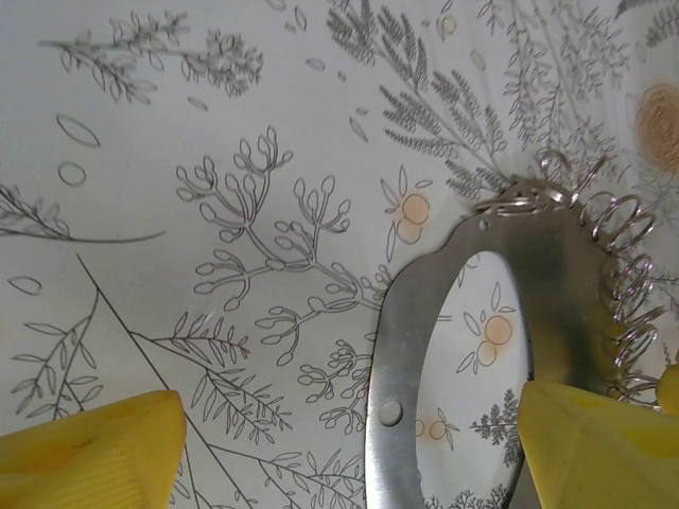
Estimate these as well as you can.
Q1. Which is closer: the point at (522, 127), the point at (223, 331)?
A1. point at (223, 331)

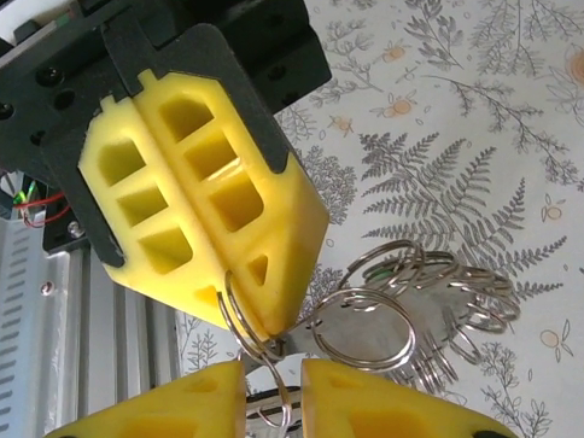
Q2. Which is closer: the point at (132, 44), the point at (83, 351)?
A2. point at (132, 44)

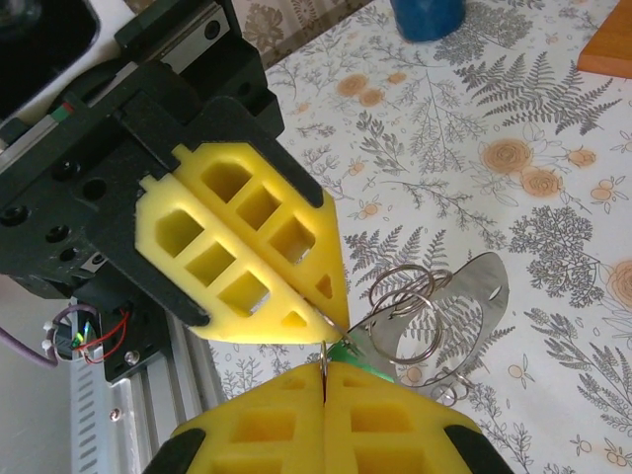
Q3. Which is closer: the point at (552, 44), the point at (103, 63)?
A3. point at (103, 63)

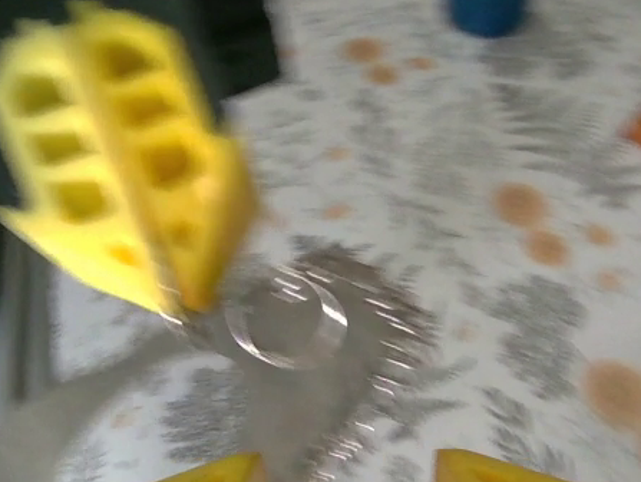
Q4. Which is closer: the point at (22, 82), the point at (476, 383)?
A4. point at (22, 82)

